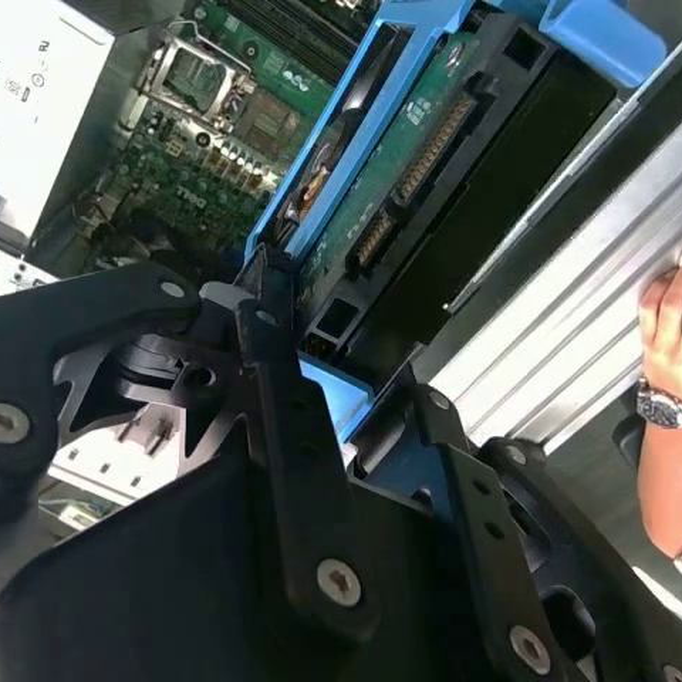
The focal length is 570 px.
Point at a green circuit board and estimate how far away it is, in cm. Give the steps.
Position in the image: (417, 120)
Endpoints: (299, 305), (469, 34)
Span in pixels = √((469 - 299)² + (305 - 34)²) = 320 px
Real span ≈ 6.8 cm
Distance = focal length · real span / span in pixels = 570 · 6.8 / 320 = 12.1 cm
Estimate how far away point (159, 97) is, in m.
0.42
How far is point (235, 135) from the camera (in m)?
0.44
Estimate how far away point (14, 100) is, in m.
0.30
